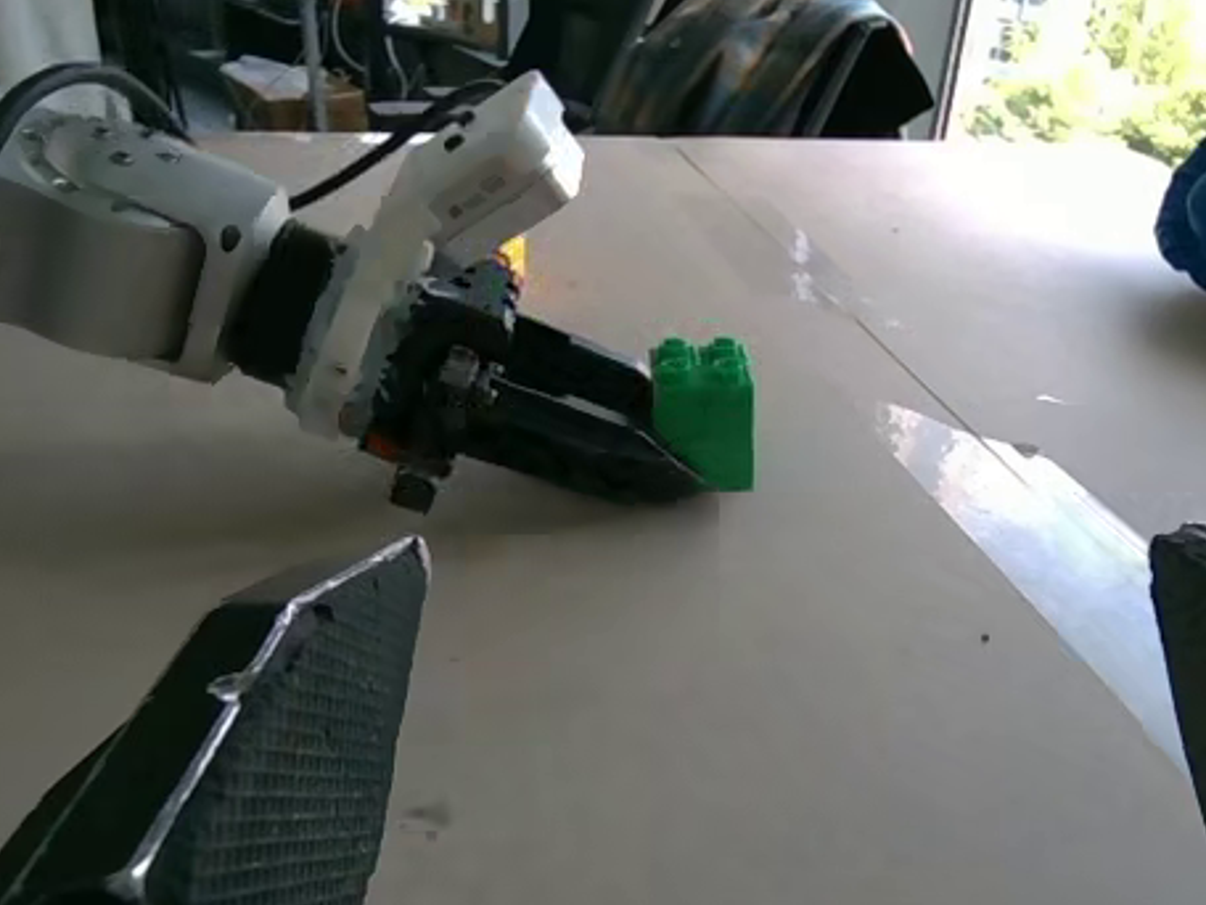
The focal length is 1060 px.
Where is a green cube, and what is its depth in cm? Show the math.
Pixel: (704, 411)
Edges: (702, 342), (702, 482)
Span in pixels = 482 - 342 = 140 px
Actual span ≈ 4.7 cm
Distance from the camera = focal length * actual span / span in pixels = 1060 * 4.7 / 140 = 35.6 cm
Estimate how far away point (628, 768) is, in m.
0.249
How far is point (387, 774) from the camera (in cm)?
9.1
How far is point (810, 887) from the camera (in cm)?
22.3
